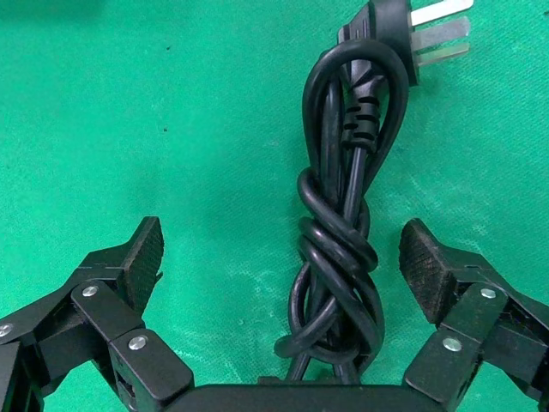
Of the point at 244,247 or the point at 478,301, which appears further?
the point at 244,247

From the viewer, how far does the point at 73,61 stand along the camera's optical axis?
0.192 meters

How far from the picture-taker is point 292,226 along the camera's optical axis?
0.591ft

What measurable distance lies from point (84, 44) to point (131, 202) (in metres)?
0.086

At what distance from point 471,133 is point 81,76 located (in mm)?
195

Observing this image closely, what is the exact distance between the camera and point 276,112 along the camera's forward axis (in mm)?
180

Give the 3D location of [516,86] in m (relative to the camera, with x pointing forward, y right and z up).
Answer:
(0.170, 0.108, 0.053)

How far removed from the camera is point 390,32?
0.136m

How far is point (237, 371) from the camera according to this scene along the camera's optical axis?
0.185 m

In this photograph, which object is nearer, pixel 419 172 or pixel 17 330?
pixel 17 330

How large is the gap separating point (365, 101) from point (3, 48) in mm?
196

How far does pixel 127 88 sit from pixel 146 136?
0.088 ft

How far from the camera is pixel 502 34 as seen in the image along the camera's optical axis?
170mm

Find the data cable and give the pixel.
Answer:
(340,239)

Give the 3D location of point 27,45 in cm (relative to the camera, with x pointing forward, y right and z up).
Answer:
(19.5, -13.3, 8.6)

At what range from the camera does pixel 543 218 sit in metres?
0.170

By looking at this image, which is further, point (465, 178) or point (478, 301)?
point (465, 178)

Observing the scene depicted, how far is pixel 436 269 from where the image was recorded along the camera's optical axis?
0.418ft
